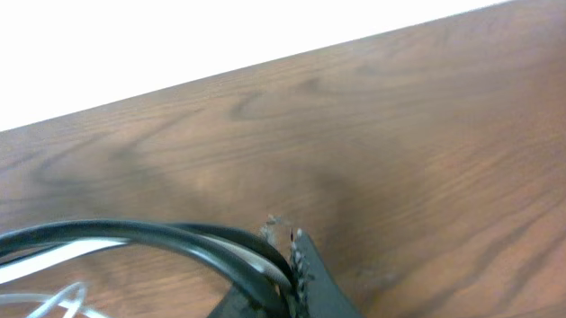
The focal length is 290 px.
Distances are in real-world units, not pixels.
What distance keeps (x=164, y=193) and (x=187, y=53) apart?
0.624ft

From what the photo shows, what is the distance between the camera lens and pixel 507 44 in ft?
1.179

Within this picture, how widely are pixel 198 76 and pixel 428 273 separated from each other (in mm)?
353

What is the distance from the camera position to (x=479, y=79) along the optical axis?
0.329 m

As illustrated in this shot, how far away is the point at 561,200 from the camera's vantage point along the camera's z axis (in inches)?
9.24

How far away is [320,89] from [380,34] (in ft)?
0.454

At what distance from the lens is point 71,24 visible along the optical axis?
316 mm

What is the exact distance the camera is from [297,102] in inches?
13.64

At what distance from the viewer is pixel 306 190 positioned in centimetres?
27.1

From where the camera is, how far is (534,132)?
27.7cm

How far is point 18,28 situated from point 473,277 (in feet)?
1.601

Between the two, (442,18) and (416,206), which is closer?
(416,206)

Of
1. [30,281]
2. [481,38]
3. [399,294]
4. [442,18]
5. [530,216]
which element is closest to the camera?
[399,294]

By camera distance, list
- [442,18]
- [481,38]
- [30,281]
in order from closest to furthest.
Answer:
[30,281] → [481,38] → [442,18]

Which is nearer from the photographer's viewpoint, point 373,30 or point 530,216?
point 530,216

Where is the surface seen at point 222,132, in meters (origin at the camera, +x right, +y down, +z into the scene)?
(-0.069, -0.030, 0.333)

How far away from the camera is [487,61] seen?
345 millimetres

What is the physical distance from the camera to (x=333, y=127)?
31.5 centimetres

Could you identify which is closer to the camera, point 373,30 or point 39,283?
point 39,283

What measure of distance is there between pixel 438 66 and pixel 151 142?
1.160 feet

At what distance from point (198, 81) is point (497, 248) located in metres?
0.373

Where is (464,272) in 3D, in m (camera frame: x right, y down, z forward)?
(0.132, 0.082, 0.212)

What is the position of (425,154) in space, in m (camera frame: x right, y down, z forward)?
(0.135, -0.005, 0.279)
